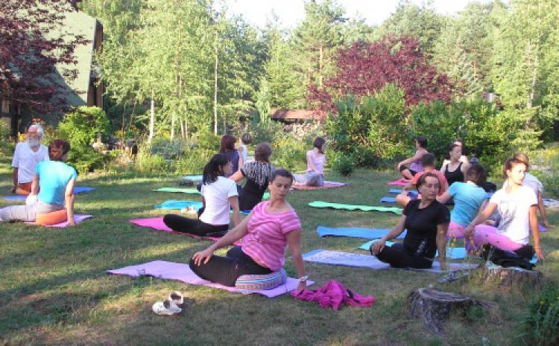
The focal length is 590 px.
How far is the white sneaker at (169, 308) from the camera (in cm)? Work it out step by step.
Edge pixels: (151, 307), (182, 310)
Real size parallel to the image plane ~ 23.3 cm
Size in pixels = sqrt((182 - 151)**2 + (310 - 307)**2) = 31 px
Distance from the camera = focal length * real size / size in pixels = 590 * 23.3 / 31 = 443.5 cm
